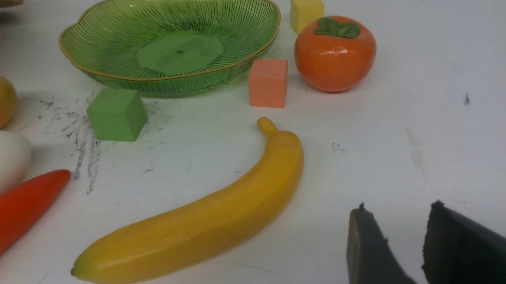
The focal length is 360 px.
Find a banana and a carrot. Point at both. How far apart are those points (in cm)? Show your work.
Banana: at (166, 243), depth ≈ 21.5 cm
Carrot: at (27, 200), depth ≈ 25.4 cm
Gap in the image plane ≈ 11.0 cm
Depth gap = 25.4 − 21.5 = 3.9 cm
Straight-line distance = √(gap in the image plane² + depth gap²) = √(11.0² + 3.9²) = 11.7 cm
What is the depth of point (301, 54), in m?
0.344
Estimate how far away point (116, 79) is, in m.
0.339
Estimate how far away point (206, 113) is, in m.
0.354
